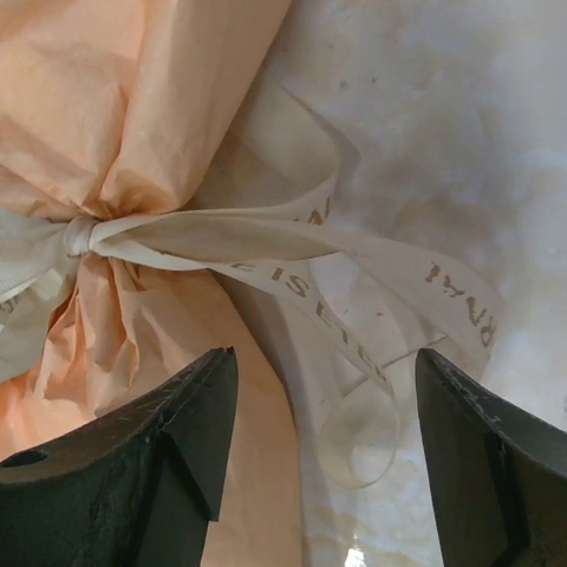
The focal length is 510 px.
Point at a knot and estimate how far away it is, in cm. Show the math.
Position in the image: (79, 227)
Endpoints: (74, 256), (83, 216)
Span in the image = sqrt((83 - 74)^2 + (256 - 216)^2) = 41 px
Actual span: about 1.3 cm
Depth = focal length * actual span / span in the image = 510 * 1.3 / 41 = 16.2 cm
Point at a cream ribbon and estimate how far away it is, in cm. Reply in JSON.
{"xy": [256, 242], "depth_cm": 15.9}
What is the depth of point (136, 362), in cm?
15.9
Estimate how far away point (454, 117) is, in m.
0.159
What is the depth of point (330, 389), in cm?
20.9
